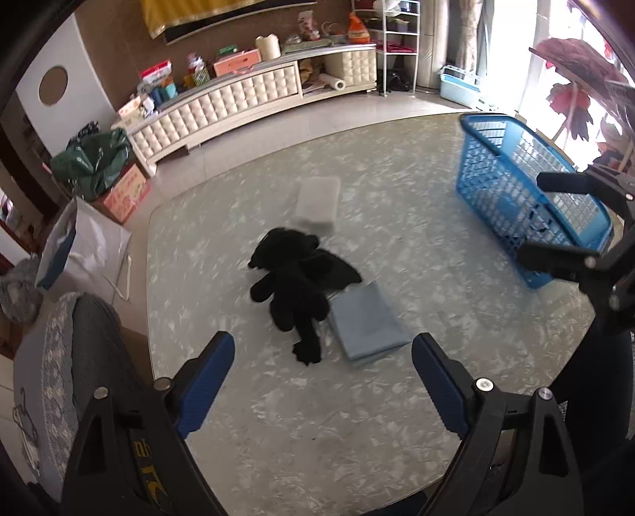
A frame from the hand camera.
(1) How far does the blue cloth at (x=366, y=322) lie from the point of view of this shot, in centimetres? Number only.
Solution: 25.3
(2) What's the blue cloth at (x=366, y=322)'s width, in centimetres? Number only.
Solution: 7.0
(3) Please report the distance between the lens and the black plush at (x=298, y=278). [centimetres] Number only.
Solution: 24.8
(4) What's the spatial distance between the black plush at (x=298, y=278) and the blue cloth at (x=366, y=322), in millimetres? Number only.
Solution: 87
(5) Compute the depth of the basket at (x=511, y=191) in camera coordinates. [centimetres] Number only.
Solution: 21.4
